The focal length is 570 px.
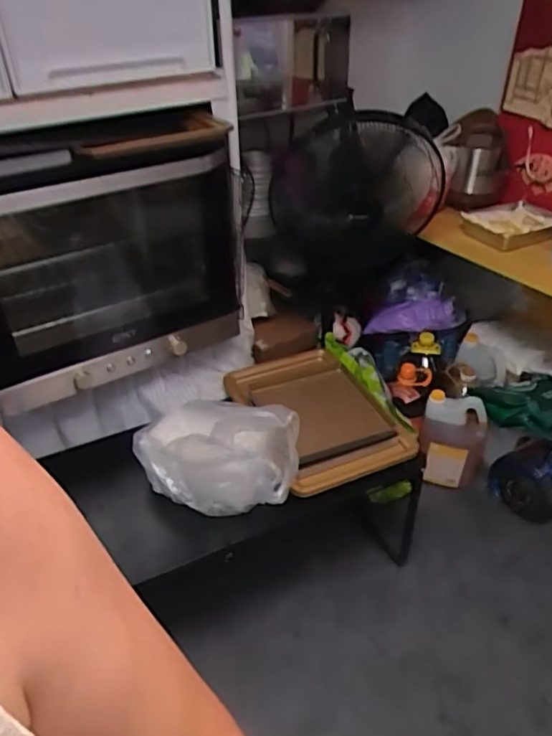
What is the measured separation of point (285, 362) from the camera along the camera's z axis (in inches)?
65.42

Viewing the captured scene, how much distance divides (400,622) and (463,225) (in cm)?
111.2

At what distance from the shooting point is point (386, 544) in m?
1.735

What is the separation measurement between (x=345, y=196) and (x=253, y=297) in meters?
0.694

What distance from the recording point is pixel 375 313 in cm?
207.1

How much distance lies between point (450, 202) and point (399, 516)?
99.2 cm

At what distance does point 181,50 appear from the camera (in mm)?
1253

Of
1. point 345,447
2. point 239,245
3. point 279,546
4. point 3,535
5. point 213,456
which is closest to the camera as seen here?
point 3,535

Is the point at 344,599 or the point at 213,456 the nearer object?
the point at 213,456

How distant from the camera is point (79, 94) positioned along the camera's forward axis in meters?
1.218

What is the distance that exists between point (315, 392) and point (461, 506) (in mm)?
683

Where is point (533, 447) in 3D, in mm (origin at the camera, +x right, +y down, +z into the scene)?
(790, 243, 1752)

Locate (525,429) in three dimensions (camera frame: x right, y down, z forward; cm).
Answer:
(75.0, 18.5, 172.1)

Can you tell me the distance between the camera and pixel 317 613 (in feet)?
5.055

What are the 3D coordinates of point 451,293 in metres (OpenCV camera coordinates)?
(0.664, -0.282, 2.155)

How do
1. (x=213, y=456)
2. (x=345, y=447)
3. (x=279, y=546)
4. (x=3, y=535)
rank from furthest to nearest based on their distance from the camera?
(x=279, y=546)
(x=345, y=447)
(x=213, y=456)
(x=3, y=535)

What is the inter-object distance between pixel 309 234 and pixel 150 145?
57.9 centimetres

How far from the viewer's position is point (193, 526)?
1241 millimetres

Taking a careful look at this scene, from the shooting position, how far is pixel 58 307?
5.935ft

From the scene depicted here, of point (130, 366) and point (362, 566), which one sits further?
point (362, 566)

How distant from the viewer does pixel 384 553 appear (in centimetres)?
171.6

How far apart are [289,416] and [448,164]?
1.030 metres
